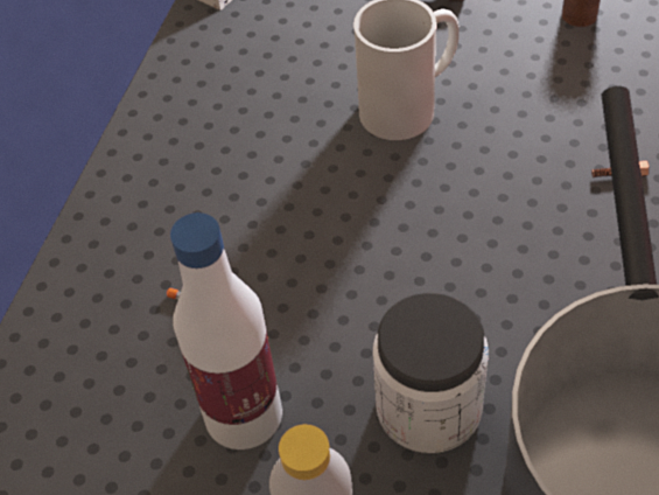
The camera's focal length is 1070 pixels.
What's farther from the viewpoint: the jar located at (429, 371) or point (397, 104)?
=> Point (397, 104), by depth.
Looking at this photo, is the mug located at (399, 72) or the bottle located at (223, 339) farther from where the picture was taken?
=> Looks like the mug.
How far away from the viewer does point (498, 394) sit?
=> Point (498, 394) sits about 82.5 cm away.
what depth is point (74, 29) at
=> Around 242.7 cm.
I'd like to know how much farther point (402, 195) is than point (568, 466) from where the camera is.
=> Roughly 16.7 cm.
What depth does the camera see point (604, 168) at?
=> Roughly 94.1 cm from the viewpoint.
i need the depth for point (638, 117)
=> Around 98.7 cm.
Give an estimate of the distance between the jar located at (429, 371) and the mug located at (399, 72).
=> ~30.8 cm
